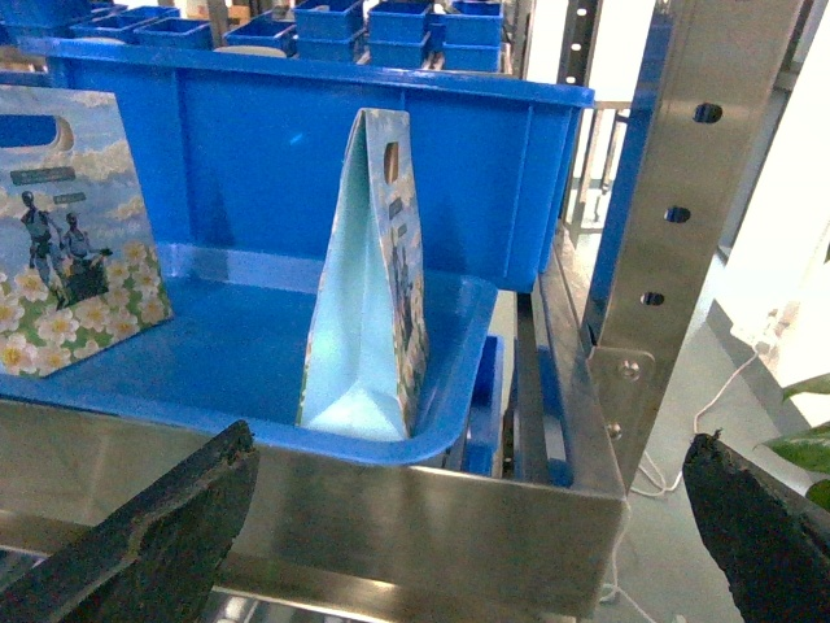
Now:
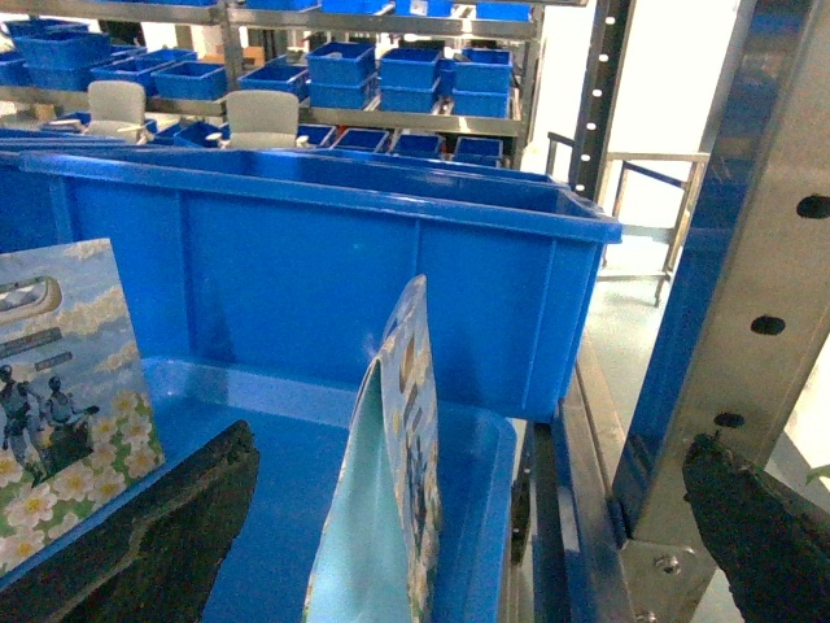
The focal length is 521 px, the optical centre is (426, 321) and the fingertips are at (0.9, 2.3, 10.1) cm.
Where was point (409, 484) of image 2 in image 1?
[395, 279]
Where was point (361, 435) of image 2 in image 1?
[350, 197]
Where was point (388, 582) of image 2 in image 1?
[376, 345]
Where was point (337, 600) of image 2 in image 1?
[334, 364]
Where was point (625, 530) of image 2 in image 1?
[592, 342]
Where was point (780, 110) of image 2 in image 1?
out of view
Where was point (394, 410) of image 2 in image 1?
[380, 184]
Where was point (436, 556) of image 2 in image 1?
[422, 369]
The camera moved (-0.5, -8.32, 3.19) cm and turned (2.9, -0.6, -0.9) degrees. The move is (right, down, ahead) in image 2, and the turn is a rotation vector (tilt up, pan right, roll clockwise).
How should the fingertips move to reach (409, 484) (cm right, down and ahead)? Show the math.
Same point in image 1: (395, 279)
Lens distortion: small
With the camera's turn undone = (395, 279) rotated by (-2.9, 0.6, 0.9) degrees = (401, 305)
Shift in y = 305 - 484 = -179 px
Pixels from centre = 305 - 321 = -16 px
Depth = (focal length * move down - pixels from centre * move ahead) / shift = (521 * (-8.32) - (-16) * 3.19) / (-179) = (-4334.72 - (-51.04)) / (-179) = -4283.68 / (-179) = 23.9 cm
Right of the camera = (x - centre x) * depth / focal length = (409 - 426) * 23.9 / 521 = -0.8 cm
Down from the camera = (y - centre y) * depth / focal length = (484 - 321) * 23.9 / 521 = 7.5 cm
From the fingertips = (right, down, depth) - fingertips = (-0.8, 7.5, 23.9) - (0.9, 2.3, 10.1) = (-1.7, 5.2, 13.8) cm
Would closing now pinch that exact spot? no
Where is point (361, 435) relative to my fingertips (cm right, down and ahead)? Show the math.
Same point in image 1: (350, 197)
Lens distortion: small
With the camera's turn undone = (350, 197) rotated by (-2.9, 0.6, 0.9) degrees = (358, 224)
Shift in y = 224 - 435 = -211 px
Pixels from centre = 224 - 321 = -97 px
Depth = (focal length * move down - pixels from centre * move ahead) / shift = (521 * (-8.32) - (-97) * 3.19) / (-211) = (-4334.72 - (-309.43)) / (-211) = -4025.29 / (-211) = 19.1 cm
Right of the camera = (x - centre x) * depth / focal length = (361 - 426) * 19.1 / 521 = -2.4 cm
Down from the camera = (y - centre y) * depth / focal length = (435 - 321) * 19.1 / 521 = 4.2 cm
From the fingertips = (right, down, depth) - fingertips = (-2.4, 4.2, 19.1) - (0.9, 2.3, 10.1) = (-3.3, 1.9, 9.0) cm
Would closing now pinch that exact spot? no
